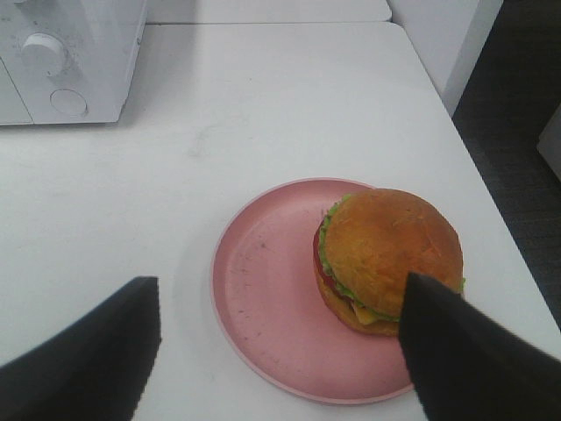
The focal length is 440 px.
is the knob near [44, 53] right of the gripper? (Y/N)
N
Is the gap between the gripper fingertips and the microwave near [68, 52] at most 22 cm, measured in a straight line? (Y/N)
N
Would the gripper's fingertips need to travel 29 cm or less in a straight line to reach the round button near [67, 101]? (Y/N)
N
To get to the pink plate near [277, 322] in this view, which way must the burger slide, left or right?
left
